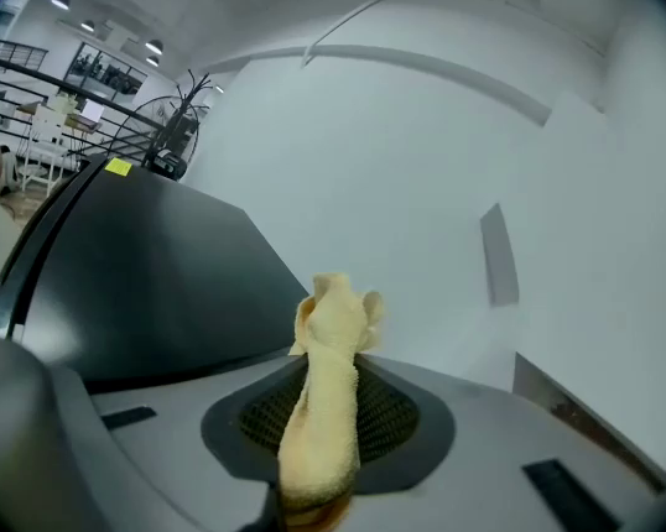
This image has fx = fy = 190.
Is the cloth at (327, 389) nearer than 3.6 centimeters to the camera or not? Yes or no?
No.

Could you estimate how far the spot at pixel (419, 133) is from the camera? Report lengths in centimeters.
About 53.3 centimeters.

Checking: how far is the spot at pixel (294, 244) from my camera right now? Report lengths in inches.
About 27.2 inches.

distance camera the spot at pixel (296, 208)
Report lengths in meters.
About 0.704 meters.

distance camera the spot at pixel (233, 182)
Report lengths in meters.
About 0.904 meters.

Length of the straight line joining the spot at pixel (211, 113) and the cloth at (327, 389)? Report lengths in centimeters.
About 224.6 centimeters.

